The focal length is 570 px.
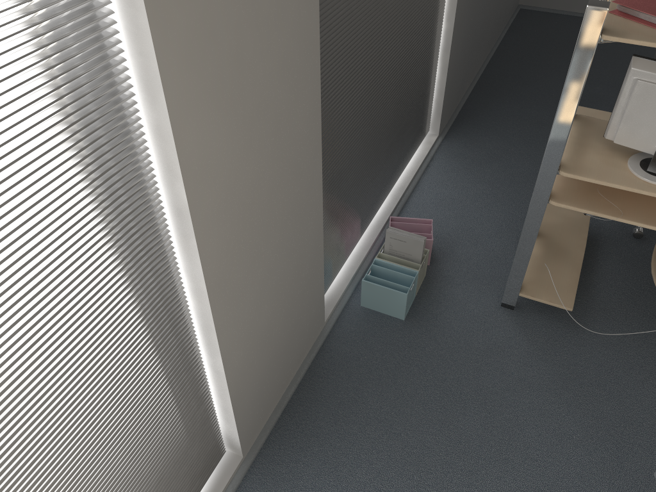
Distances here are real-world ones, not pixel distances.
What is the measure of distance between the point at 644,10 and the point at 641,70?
262mm

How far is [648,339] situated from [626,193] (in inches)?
32.1

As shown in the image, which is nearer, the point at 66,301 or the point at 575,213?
the point at 66,301

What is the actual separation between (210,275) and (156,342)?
243 millimetres

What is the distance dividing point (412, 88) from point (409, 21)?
50cm

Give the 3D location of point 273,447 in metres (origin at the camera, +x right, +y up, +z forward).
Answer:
(-0.23, -0.87, 2.44)

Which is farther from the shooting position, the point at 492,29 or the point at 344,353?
the point at 492,29

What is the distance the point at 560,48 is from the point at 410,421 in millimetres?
4444

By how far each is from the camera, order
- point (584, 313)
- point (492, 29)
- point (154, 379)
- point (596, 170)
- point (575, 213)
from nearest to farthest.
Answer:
point (154, 379), point (596, 170), point (584, 313), point (575, 213), point (492, 29)

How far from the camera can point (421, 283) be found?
3.15m

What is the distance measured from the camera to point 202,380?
1959 millimetres

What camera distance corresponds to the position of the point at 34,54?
3.38 feet

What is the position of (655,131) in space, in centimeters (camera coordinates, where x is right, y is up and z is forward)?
(135, 47, 234)

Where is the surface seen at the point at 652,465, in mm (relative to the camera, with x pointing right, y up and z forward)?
(1353, -915, 2369)

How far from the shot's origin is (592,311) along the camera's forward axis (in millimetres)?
3003

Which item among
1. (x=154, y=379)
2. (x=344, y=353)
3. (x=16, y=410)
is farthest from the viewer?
(x=344, y=353)

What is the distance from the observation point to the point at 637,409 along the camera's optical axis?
2564 millimetres

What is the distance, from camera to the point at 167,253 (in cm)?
156

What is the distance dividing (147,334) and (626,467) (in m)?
2.03

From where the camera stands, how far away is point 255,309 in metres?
2.05

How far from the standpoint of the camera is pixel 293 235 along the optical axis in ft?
7.18

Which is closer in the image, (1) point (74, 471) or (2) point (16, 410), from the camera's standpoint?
(2) point (16, 410)

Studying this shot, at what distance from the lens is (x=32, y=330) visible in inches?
47.1
